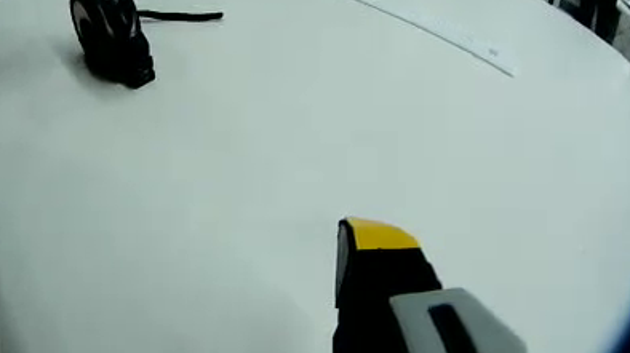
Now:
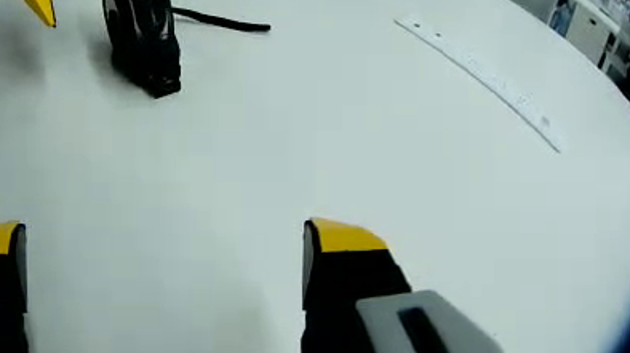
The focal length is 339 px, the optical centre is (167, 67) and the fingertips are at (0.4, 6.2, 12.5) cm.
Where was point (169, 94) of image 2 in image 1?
[146, 83]
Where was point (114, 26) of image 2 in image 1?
[85, 32]
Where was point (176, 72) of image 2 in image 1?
[149, 63]
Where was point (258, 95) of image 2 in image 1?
[223, 73]
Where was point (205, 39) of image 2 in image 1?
[165, 34]
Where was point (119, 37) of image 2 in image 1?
[91, 41]
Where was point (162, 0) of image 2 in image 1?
[127, 2]
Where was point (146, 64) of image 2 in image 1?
[121, 60]
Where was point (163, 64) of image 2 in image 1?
[136, 58]
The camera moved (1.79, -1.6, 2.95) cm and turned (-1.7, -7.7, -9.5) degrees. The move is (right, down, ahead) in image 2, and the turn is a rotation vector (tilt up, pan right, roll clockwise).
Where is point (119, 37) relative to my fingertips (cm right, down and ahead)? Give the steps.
Same point in image 1: (91, 41)
Lens distortion: small
With the camera's turn undone = (91, 41) rotated by (1.7, 7.7, 9.5) degrees = (143, 23)
Shift in x = 143 - 119 = 24 px
Pixels from centre = 143 - 167 = -24 px
Depth = (focal length * move right - pixels from centre * move ahead) / shift = (339 * 1.79 - (-24) * 2.95) / 24 = (606.81 - (-70.8)) / 24 = 677.61 / 24 = 28.2 cm
Right of the camera = (x - centre x) * depth / focal length = (119 - 167) * 28.2 / 339 = -4.0 cm
Down from the camera = (y - centre y) * depth / focal length = (37 - 67) * 28.2 / 339 = -2.5 cm
Offset = (right, down, depth) - fingertips = (-4.0, -2.5, 28.2) - (0.4, 6.2, 12.5) = (-4.4, -8.7, 15.7) cm
Would the fingertips close on that exact spot? no
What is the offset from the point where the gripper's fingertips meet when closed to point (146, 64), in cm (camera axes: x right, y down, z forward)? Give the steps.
Same point in image 1: (121, 60)
Lens distortion: small
With the camera's turn undone = (121, 60) rotated by (1.7, 7.7, 9.5) degrees = (169, 46)
Shift in x = 169 - 146 = 23 px
Pixels from centre = 169 - 167 = 2 px
Depth = (focal length * move right - pixels from centre * move ahead) / shift = (339 * 1.79 - 2 * 2.95) / 23 = (606.81 - 5.9) / 23 = 600.91 / 23 = 26.1 cm
Right of the camera = (x - centre x) * depth / focal length = (146 - 167) * 26.1 / 339 = -1.6 cm
Down from the camera = (y - centre y) * depth / focal length = (64 - 67) * 26.1 / 339 = -0.2 cm
Offset = (right, down, depth) - fingertips = (-1.6, -0.2, 26.1) - (0.4, 6.2, 12.5) = (-2.0, -6.4, 13.6) cm
Would the fingertips close on that exact spot? no
